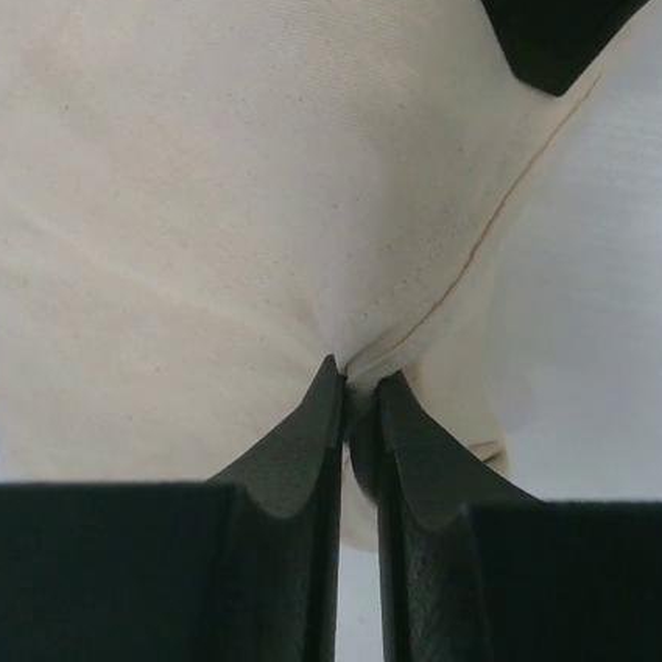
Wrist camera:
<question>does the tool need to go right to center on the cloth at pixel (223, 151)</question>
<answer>No.</answer>
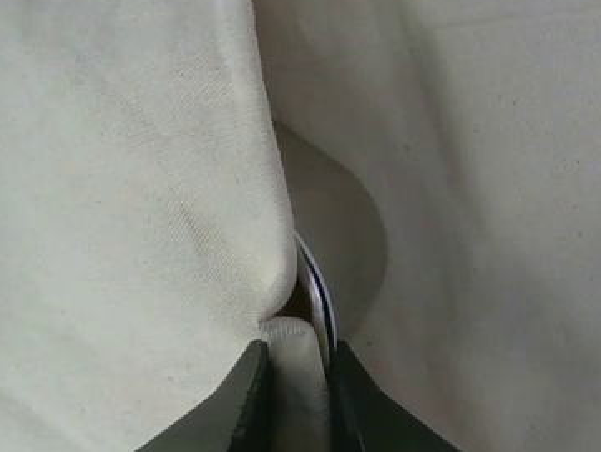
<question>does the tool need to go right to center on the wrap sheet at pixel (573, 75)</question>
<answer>Yes.</answer>
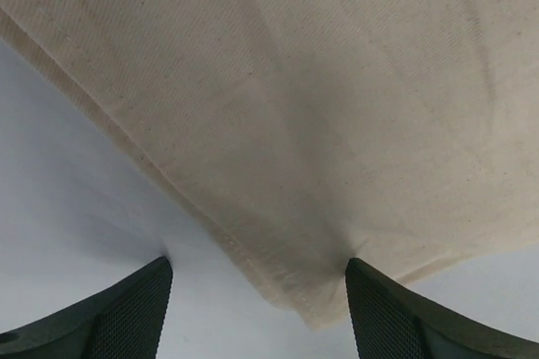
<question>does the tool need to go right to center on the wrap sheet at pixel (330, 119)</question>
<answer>Yes.</answer>
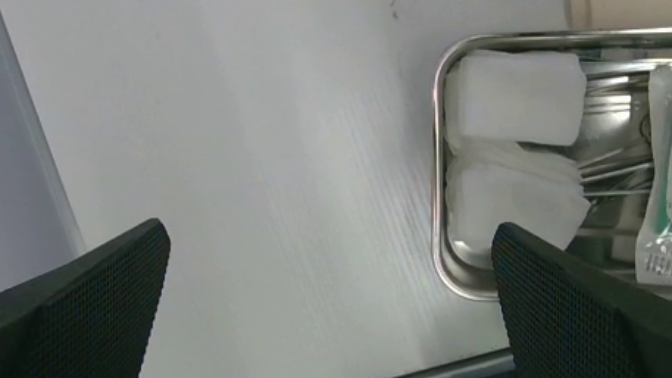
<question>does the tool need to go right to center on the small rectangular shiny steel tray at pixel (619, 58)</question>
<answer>Yes.</answer>
